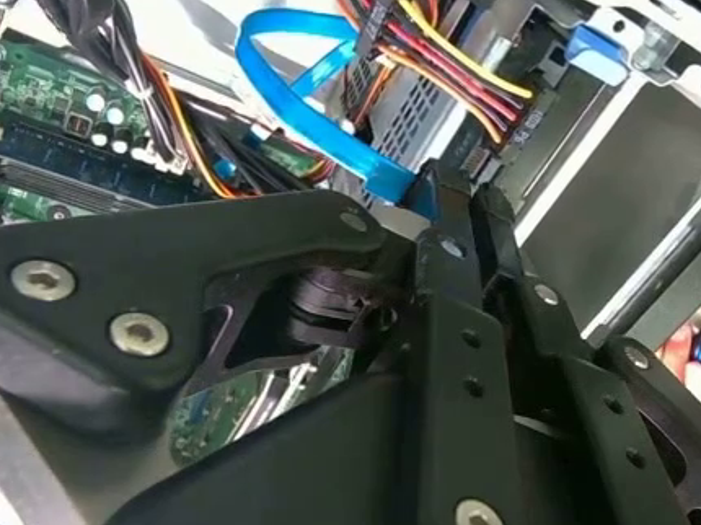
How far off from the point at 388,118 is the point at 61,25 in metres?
0.114

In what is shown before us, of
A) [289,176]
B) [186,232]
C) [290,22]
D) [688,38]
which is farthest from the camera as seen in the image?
[289,176]

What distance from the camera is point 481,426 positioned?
7.8cm

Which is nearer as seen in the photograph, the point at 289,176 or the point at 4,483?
the point at 4,483

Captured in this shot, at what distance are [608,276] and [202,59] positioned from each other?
0.216 metres

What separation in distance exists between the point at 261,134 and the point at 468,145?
0.382ft

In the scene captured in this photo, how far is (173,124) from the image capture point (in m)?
0.262

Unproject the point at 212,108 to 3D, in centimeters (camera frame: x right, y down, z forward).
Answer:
(-5.7, -6.5, 27.5)

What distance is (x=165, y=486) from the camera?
6.6 centimetres

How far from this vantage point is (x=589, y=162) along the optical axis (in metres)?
0.274

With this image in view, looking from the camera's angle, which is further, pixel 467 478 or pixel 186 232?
pixel 186 232

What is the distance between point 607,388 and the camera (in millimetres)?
96

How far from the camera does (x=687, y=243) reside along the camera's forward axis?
0.650ft

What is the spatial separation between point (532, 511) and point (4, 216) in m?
0.332

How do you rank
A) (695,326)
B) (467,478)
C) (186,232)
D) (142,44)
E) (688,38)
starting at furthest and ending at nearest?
(695,326)
(142,44)
(688,38)
(186,232)
(467,478)

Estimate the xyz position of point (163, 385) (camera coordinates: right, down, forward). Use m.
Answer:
(-0.020, 0.013, 0.072)

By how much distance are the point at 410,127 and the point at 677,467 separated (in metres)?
0.144

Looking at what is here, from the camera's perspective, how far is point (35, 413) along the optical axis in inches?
2.85

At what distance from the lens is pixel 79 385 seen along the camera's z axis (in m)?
0.070

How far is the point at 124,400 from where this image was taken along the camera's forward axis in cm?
7.0

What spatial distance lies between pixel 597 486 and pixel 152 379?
55 mm

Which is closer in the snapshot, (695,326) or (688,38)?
(688,38)

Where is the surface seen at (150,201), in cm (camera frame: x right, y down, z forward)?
(-9.5, -2.9, 31.8)
